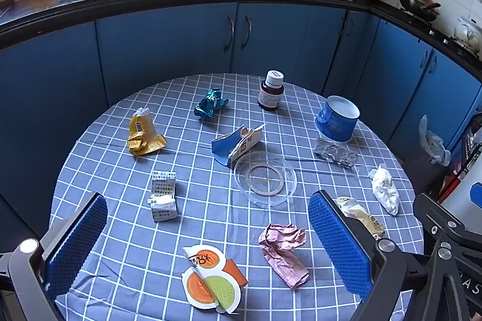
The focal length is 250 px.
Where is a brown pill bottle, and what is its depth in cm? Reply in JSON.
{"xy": [271, 91], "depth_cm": 43.2}
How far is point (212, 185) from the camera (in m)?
0.32
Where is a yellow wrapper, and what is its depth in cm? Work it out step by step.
Pixel: (143, 137)
Endpoints: (126, 143), (154, 127)
Apparent size = √((154 - 126)² + (143 - 127)²) = 32 px
Actual size ≈ 4.9 cm
Distance from the camera = focal length × actual size / apparent size = 250 × 4.9 / 32 = 38.3 cm
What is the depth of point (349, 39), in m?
1.11
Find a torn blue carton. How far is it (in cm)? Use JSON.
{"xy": [238, 143], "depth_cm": 36.0}
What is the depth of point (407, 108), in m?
1.11
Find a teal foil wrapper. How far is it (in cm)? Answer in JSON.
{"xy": [209, 103], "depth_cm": 40.8}
